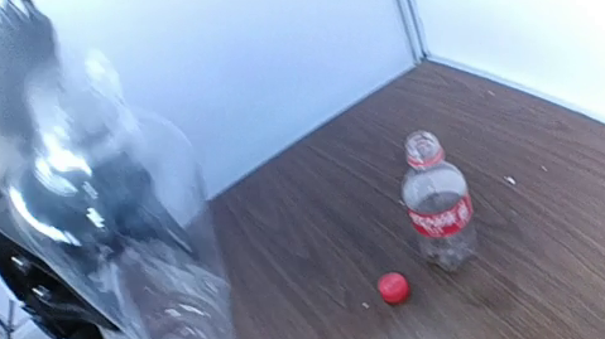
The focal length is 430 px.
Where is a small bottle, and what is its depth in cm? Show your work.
Position in the image: (436, 188)
Endpoints: (409, 210), (467, 190)
Size in the image = √((467 − 409)² + (210 − 190)²) = 61 px
True size ≈ 5.7 cm
Distance = focal length × true size ÷ size in the image = 430 × 5.7 ÷ 61 = 40.2 cm
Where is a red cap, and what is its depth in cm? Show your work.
Position in the image: (393, 287)
Endpoints: (386, 273), (400, 301)
Size in the image = √((400 − 386)² + (301 − 273)²) = 31 px
True size ≈ 3.4 cm
Distance = focal length × true size ÷ size in the image = 430 × 3.4 ÷ 31 = 47.2 cm
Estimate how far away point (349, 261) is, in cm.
50.4
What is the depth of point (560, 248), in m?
0.418
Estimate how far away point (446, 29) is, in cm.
74.7
